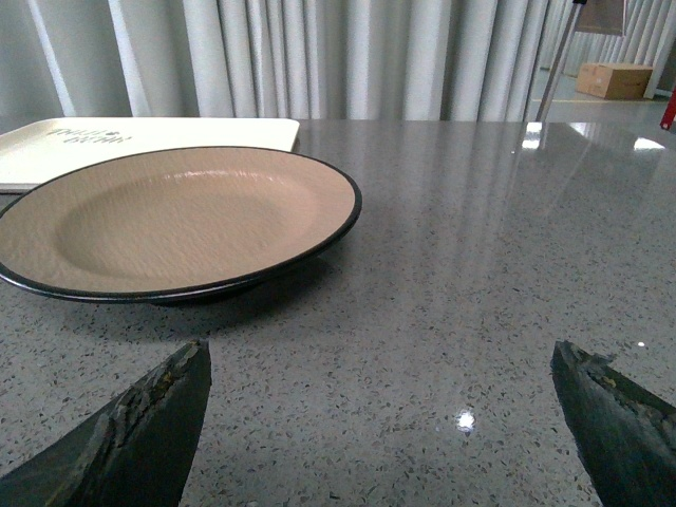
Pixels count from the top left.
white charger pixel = Can't see any white charger
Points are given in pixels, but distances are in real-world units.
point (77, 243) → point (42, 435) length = 130 millimetres
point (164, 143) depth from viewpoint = 547 millimetres
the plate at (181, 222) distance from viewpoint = 308 millimetres
